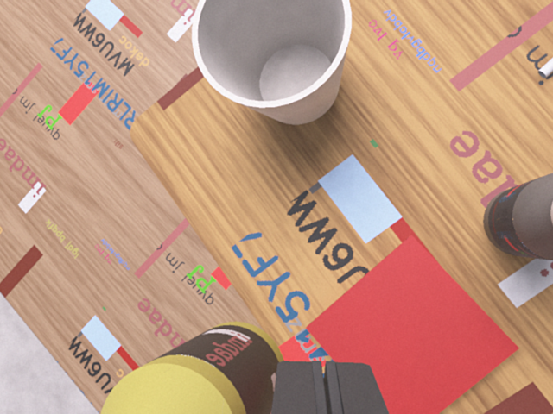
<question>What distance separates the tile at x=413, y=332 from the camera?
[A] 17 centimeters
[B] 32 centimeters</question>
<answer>[B] 32 centimeters</answer>
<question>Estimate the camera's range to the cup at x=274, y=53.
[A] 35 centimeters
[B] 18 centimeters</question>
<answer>[A] 35 centimeters</answer>
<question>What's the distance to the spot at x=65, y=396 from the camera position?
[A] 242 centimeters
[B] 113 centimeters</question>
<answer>[B] 113 centimeters</answer>
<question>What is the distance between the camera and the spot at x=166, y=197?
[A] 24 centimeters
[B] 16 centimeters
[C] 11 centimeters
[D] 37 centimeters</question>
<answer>[D] 37 centimeters</answer>
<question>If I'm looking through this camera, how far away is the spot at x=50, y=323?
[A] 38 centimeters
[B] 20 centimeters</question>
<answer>[A] 38 centimeters</answer>
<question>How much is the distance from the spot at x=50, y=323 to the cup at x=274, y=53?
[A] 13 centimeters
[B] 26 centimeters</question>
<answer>[B] 26 centimeters</answer>
